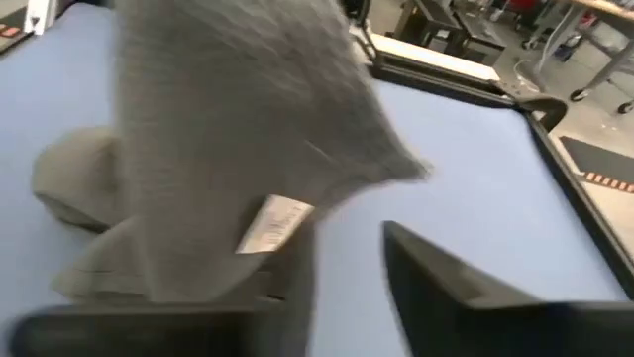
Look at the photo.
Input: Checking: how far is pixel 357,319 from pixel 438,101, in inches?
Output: 15.8 in.
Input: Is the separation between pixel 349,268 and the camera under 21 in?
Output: Yes.
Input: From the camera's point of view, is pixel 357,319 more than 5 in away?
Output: Yes.
